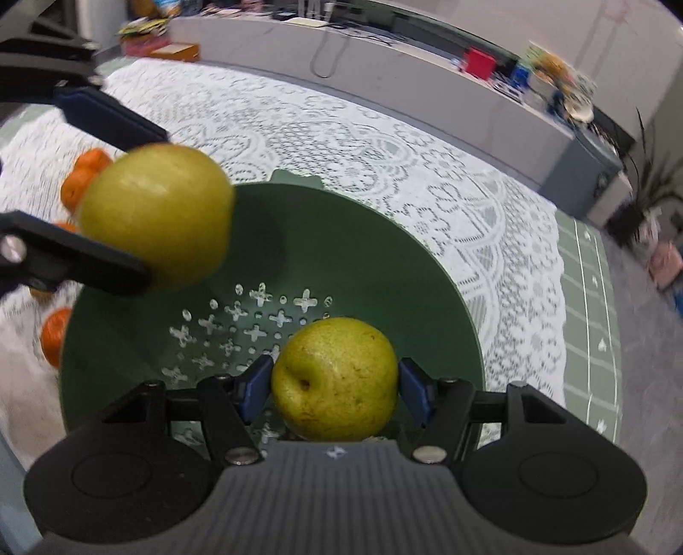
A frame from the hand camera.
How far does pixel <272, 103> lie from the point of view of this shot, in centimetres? ~40.1 cm
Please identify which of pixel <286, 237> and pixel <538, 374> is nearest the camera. pixel <286, 237>
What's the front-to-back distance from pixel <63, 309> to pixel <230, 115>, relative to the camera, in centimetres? ~21.1 cm
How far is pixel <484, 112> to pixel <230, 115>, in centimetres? ~124.3 cm
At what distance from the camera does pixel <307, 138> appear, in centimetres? ~35.7 cm
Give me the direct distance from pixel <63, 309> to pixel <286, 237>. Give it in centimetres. ~16.5 cm
